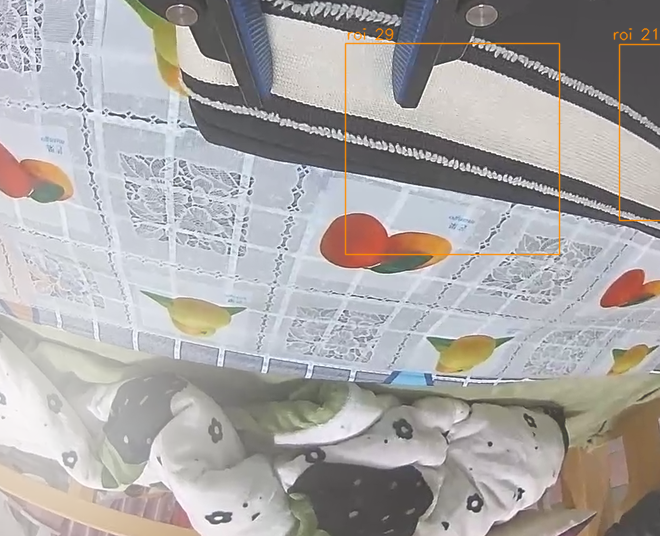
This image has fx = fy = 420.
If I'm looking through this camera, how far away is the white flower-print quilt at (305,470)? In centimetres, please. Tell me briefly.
I'd estimate 41.7 centimetres.

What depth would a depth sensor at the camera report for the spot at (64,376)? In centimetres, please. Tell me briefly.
Depth: 47.3 centimetres.

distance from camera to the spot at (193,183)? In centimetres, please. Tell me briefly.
It's about 22.1 centimetres away.

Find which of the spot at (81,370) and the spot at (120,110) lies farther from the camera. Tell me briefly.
The spot at (81,370) is the more distant one.

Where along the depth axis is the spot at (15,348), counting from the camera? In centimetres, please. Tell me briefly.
It's about 42.4 centimetres away.

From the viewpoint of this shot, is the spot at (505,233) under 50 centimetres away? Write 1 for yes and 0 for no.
1

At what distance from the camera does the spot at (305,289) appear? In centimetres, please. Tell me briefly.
It's roughly 30.1 centimetres from the lens.

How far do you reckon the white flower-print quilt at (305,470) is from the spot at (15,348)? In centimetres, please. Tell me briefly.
Around 39.0 centimetres, point to point.

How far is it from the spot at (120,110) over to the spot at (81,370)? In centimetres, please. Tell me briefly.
42.0 centimetres or so.

